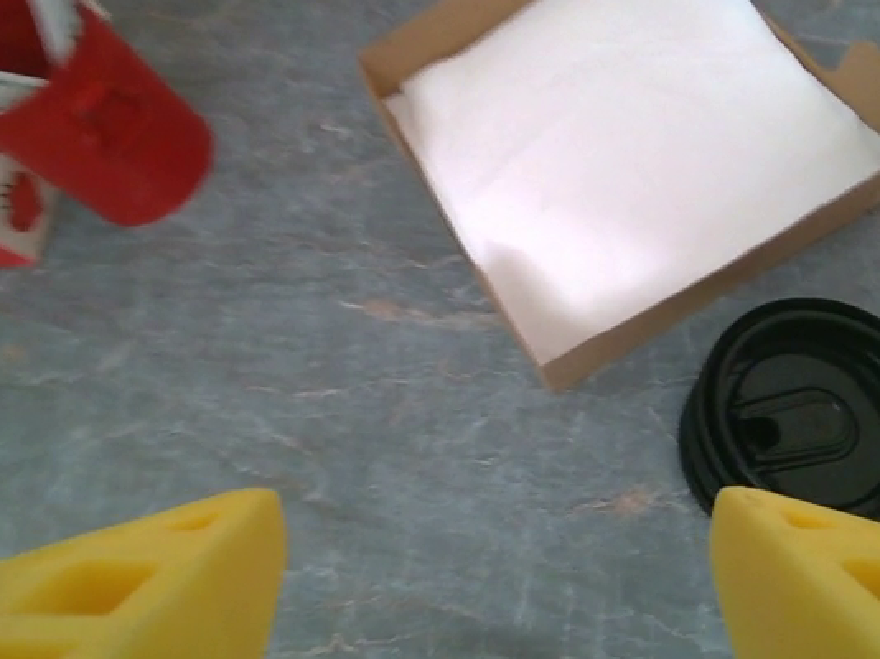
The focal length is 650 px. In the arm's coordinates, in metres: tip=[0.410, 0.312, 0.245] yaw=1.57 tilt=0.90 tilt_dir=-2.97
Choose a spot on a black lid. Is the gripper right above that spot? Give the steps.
Black lid: pixel (814, 404)
Where the gripper would land: (597, 549)
Gap right in the picture ≈ 0.090 m
Gap up in the picture ≈ 0.049 m
Picture right, in the arm's axes = (cos(yaw), sin(yaw)) = (cos(1.57), sin(1.57)) = (0.001, 1.000)
Picture up, in the arm's axes = (-sin(yaw), cos(yaw)) = (-1.000, 0.001)
Move = gap right × picture right + gap up × picture up = 0.090 × (0.001, 1.000) + 0.049 × (-1.000, 0.001) = (-0.049, 0.090) m
Target = tip + move = (0.410, 0.312) + (-0.049, 0.090) = (0.361, 0.402) m
Distance to move = √((-0.049)² + 0.090²) = 0.102 m
Lined up (within 0.02 m)? 0.102 ≥ 0.02, so no
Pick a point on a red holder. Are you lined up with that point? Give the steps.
Red holder: pixel (109, 132)
Where the gripper would land: (597, 549)
Gap right in the picture ≈ -0.240 m
Gap up in the picture ≈ 0.206 m
Picture right, in the arm's axes = (cos(yaw), sin(yaw)) = (cos(1.57), sin(1.57)) = (0.001, 1.000)
Picture up, in the arm's axes = (-sin(yaw), cos(yaw)) = (-1.000, 0.001)
Move = gap right × picture right + gap up × picture up = -0.240 × (0.001, 1.000) + 0.206 × (-1.000, 0.001) = (-0.206, -0.240) m
Target = tip + move = (0.410, 0.312) + (-0.206, -0.240) = (0.204, 0.072) m
Distance to move = √((-0.206)² + (-0.240)²) = 0.316 m
Lined up (within 0.02 m)? 0.316 ≥ 0.02, so no
